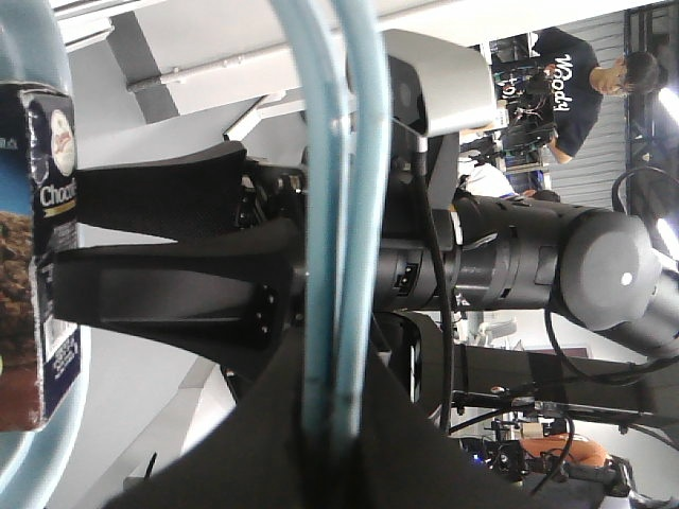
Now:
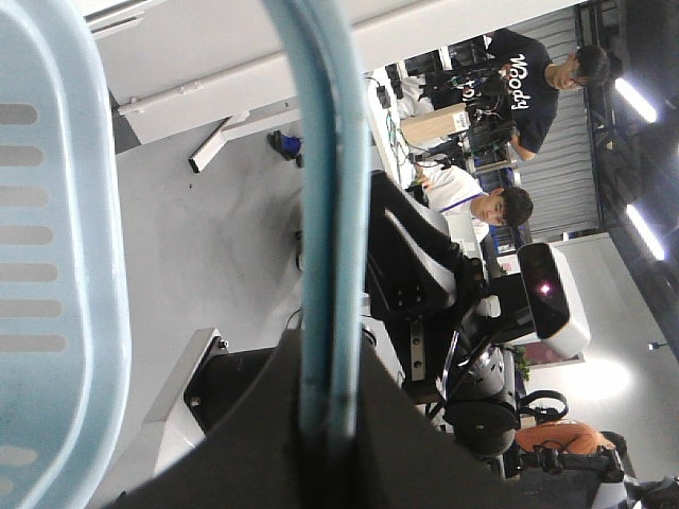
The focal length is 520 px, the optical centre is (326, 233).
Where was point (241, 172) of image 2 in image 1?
[272, 151]
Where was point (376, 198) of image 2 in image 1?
moved
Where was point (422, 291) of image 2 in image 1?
moved
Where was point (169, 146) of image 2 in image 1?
[206, 119]
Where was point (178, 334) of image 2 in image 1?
hidden
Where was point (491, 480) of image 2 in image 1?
on the gripper
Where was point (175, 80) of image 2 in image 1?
[219, 52]
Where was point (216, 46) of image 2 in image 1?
[263, 21]
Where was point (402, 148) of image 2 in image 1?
hidden
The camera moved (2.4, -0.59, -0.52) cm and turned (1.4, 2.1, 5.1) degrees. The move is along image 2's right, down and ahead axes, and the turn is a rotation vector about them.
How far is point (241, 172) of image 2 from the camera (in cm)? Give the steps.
Match in image 1: (272, 151)
Lens distortion: small
Without the rotation = (272, 151) rotated by (-1.4, -2.1, -5.1) degrees = (246, 170)
Parallax in x = 246 - 241 = 5 px, too small to triangulate
Depth by eye ≈ 219.5 cm
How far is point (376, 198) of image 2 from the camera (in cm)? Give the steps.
Match in image 1: it moved, so can't triangulate
Depth by eye ≈ 31.5 cm
